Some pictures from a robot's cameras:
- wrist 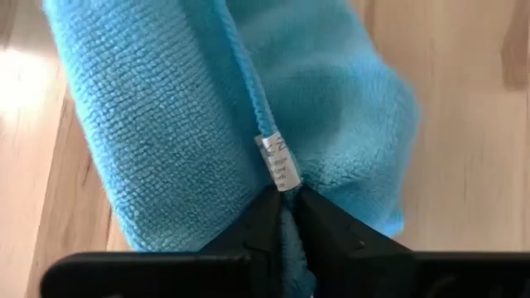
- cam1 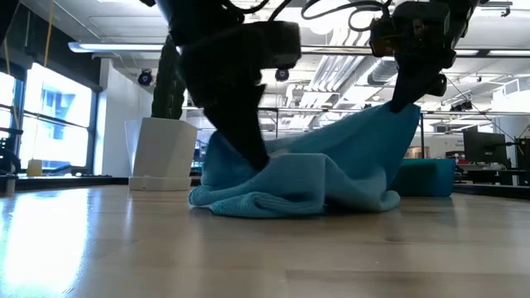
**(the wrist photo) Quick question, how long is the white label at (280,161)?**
0.021 m

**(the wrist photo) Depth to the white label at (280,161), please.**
0.097 m

